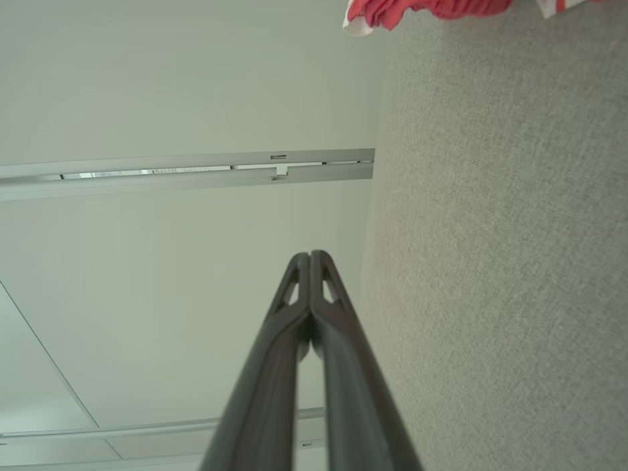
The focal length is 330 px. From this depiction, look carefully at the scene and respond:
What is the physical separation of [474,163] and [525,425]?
0.150 meters

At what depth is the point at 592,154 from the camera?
135mm

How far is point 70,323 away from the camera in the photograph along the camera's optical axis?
85.9 centimetres

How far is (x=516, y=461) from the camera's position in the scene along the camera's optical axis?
0.616 feet

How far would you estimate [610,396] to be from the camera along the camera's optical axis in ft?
0.443

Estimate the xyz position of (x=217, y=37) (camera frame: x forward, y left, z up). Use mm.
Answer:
(599, 177, 366)

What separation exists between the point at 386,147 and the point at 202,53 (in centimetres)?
44.6

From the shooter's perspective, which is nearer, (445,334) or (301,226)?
(445,334)

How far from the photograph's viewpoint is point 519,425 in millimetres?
185

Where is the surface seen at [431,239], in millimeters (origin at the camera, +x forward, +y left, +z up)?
(266, -92, -3)

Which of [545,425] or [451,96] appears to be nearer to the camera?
[545,425]

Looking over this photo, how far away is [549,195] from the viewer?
6.17 inches

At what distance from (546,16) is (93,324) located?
107.2 cm

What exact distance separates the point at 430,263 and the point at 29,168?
2.639ft

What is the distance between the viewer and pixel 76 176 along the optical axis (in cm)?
66.9

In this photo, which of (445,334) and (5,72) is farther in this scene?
(5,72)

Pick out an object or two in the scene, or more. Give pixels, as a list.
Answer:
- red garment (427, 5)

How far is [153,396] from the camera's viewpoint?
1088 mm
